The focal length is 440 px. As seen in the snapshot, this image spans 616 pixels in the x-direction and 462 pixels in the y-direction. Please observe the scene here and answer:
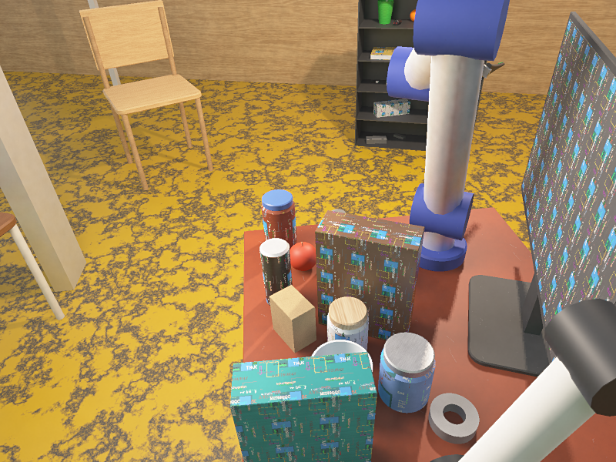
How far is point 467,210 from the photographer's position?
0.831m

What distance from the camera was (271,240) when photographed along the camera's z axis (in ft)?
2.616

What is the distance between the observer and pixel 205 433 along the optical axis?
1.291m

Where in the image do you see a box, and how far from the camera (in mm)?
(305, 409), 479 mm

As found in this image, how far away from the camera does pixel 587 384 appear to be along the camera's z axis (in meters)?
0.325

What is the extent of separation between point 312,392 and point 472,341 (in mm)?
390

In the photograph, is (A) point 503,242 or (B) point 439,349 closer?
(B) point 439,349

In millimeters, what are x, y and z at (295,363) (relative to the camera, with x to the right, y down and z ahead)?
(-15, 152, 506)

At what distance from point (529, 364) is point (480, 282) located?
0.638 ft

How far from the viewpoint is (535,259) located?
0.718m

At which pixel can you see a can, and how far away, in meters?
(276,266), 0.778 meters

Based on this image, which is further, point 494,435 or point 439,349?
point 439,349

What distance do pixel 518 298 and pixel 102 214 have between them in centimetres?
204.1

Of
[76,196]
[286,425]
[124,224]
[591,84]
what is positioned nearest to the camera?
[286,425]

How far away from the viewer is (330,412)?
1.596 feet

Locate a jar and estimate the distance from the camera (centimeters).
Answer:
(348, 321), 68.2 centimeters

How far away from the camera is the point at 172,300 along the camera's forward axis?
173.9cm

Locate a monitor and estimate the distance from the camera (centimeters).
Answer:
(558, 213), 62.7 centimeters

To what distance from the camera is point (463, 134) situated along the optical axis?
2.300 feet

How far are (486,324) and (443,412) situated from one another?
0.199m

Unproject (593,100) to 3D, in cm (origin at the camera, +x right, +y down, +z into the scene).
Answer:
(35.5, -16.2, 55.1)
